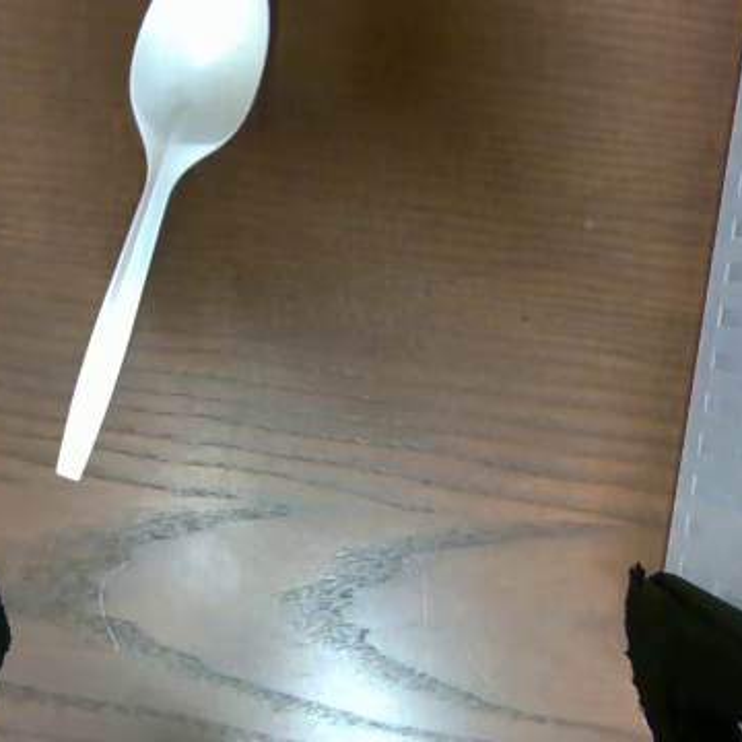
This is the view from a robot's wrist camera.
Q1. L/R offset to the spoon at pixel (200, 50) from the tips (centimetres)?
A1. 3.1 left

Q2. What is the distance between the camera and the spoon at pixel (200, 50) (centimetres)?
A2. 19.8

Q3. I want to point straight at the spoon at pixel (200, 50). In my camera view, up or down?
A3. up

